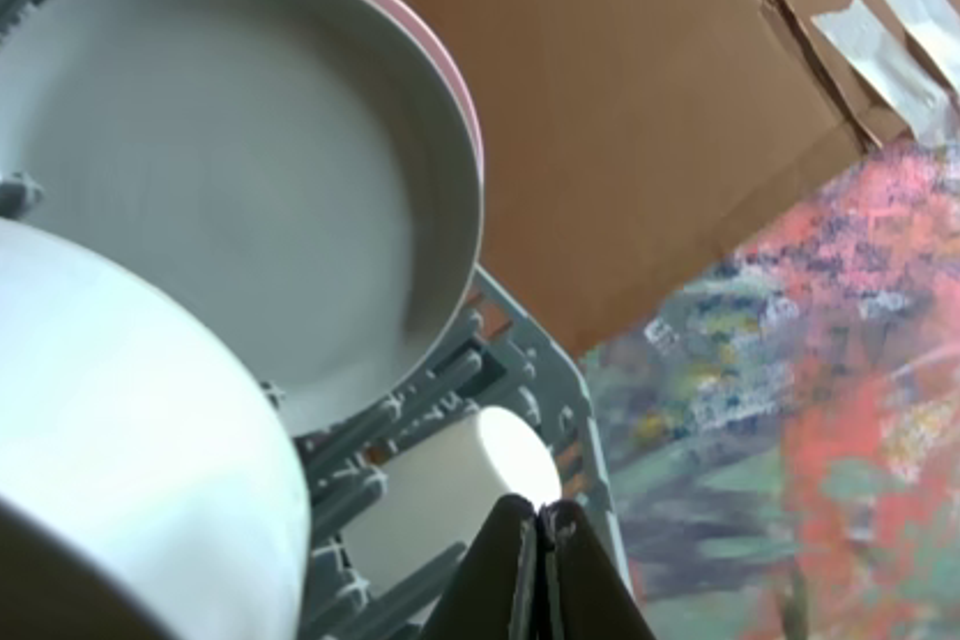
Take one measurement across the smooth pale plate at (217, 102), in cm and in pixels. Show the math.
Actual size ≈ 18.0 cm
Edge pixels: (34, 16), (459, 304)
Apparent size = √((459 − 34)² + (304 − 16)²) = 513 px
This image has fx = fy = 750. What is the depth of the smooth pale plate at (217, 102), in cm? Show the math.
Distance = focal length × actual size / apparent size = 750 × 18.0 / 513 = 26.3 cm
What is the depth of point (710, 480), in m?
1.036
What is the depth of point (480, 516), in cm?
31.9
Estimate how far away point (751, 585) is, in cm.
111.2
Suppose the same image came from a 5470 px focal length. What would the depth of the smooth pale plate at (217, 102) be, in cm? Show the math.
Distance = focal length × actual size / apparent size = 5470 × 18.0 / 513 = 191.9 cm
